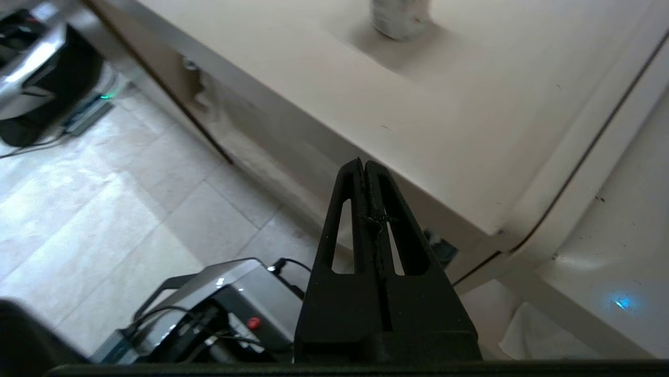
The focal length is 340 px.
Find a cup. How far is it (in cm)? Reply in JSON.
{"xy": [400, 20], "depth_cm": 26.7}
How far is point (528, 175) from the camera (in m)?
0.228
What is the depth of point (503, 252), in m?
0.210
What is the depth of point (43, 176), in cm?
155.8
